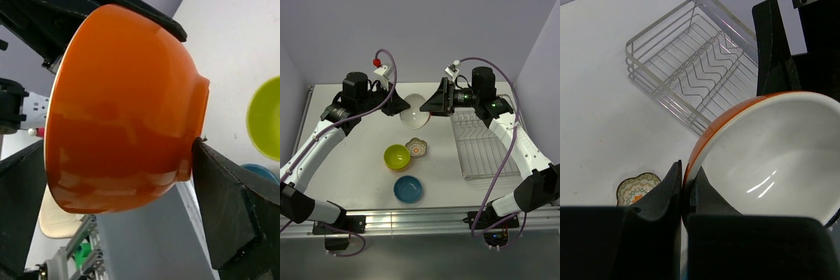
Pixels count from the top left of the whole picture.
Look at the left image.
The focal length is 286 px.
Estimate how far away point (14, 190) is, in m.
0.10
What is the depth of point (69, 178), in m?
0.12
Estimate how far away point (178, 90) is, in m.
0.12
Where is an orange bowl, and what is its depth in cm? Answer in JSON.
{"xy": [125, 104], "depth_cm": 11.3}
